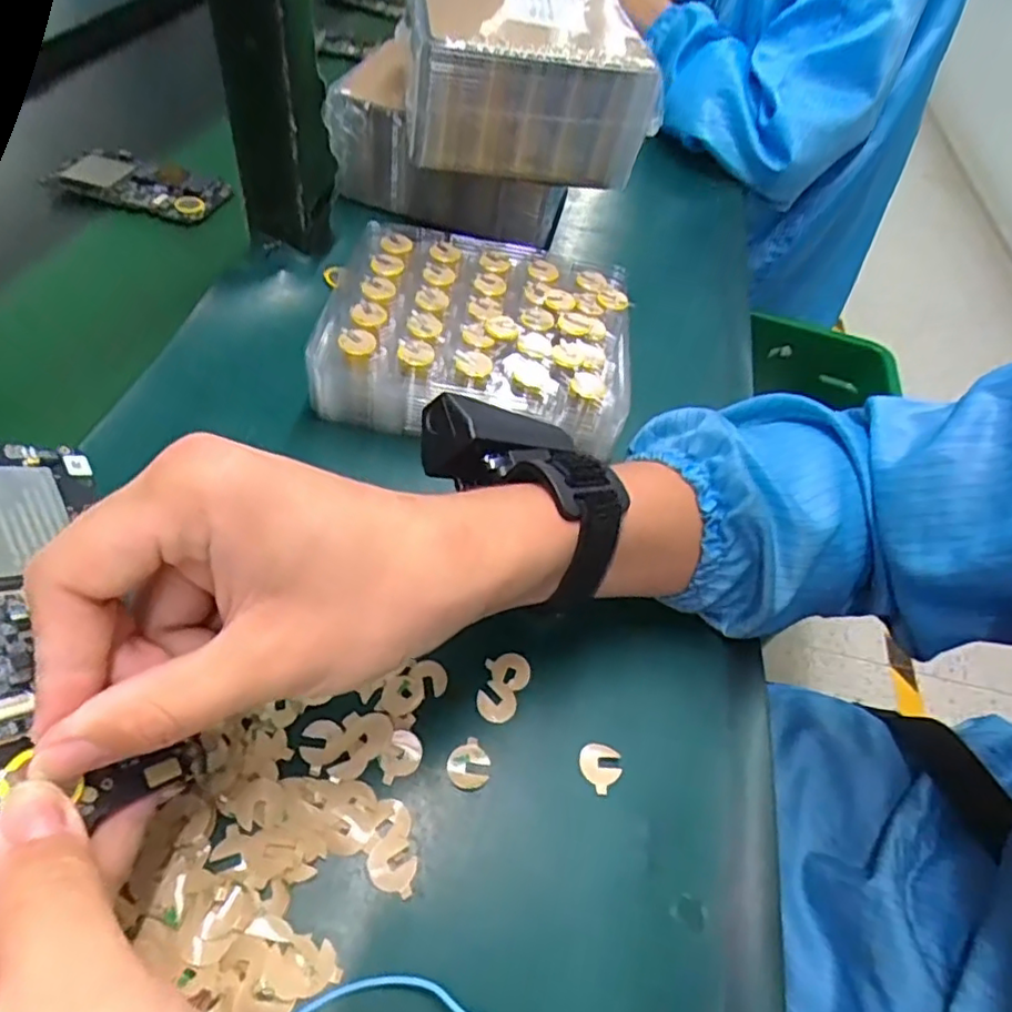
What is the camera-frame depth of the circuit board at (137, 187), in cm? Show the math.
Edge pixels: (62, 164), (224, 204)
Physical size parallel to the image plane ≈ 12.7 cm
Size in pixels = √((224 − 62)² + (204 − 164)²) = 167 px
Focal length ≈ 660 px
Distance = focal length × physical size ÷ size in pixels = 660 × 12.7 ÷ 167 = 50.2 cm
